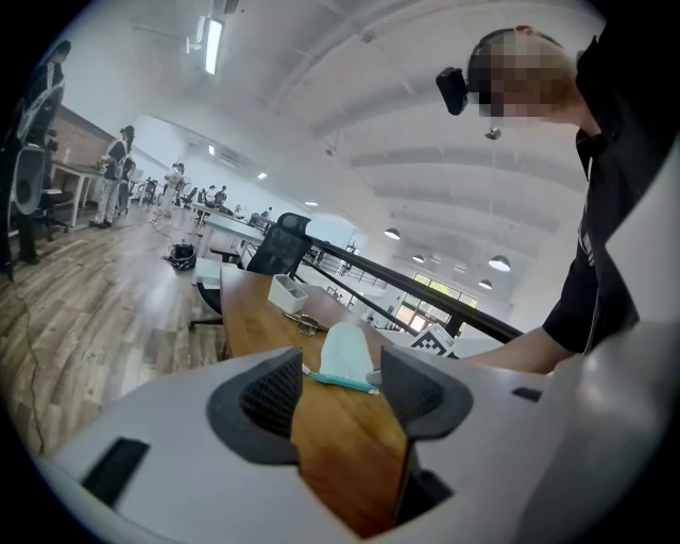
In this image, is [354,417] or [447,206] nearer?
[354,417]

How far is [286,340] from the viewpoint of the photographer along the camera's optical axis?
37.9cm

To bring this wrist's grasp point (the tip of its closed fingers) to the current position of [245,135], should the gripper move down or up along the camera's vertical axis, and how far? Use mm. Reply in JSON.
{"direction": "up", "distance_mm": 2953}

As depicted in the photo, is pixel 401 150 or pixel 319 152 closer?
pixel 401 150

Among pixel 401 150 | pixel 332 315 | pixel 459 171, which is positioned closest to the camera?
pixel 332 315

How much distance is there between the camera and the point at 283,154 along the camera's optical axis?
3.262 m

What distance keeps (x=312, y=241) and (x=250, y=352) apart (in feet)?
3.370

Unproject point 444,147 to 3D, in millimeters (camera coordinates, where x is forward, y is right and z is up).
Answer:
(2338, 2030, 2369)

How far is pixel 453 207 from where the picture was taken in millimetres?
3694

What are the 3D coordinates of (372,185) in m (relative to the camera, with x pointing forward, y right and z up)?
(5.060, 1.094, 2.848)

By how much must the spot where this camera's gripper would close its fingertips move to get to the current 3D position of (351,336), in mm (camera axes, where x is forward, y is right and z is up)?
(314, 22, -136)

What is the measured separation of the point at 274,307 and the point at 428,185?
469.8cm

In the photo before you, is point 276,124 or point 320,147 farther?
point 320,147

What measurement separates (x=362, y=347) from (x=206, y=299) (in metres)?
1.005

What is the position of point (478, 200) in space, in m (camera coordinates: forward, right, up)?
(3.068, 3.442, 1.702)

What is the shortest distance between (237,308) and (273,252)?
0.964 metres

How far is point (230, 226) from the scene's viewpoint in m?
1.659

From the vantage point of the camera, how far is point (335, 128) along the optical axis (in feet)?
9.476

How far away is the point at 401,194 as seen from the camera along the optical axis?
455.4 cm

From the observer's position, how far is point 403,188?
4428mm

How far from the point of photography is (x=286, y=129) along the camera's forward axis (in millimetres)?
3008

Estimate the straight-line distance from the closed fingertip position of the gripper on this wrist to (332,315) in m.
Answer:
0.588

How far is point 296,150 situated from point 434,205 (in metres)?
4.034

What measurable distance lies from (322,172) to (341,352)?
4715mm

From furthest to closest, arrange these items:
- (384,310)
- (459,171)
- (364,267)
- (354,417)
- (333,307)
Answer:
(459,171)
(364,267)
(384,310)
(333,307)
(354,417)

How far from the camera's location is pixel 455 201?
138.21 inches

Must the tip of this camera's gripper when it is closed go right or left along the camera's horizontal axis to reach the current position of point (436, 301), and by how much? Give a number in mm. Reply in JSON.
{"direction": "right", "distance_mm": 435}
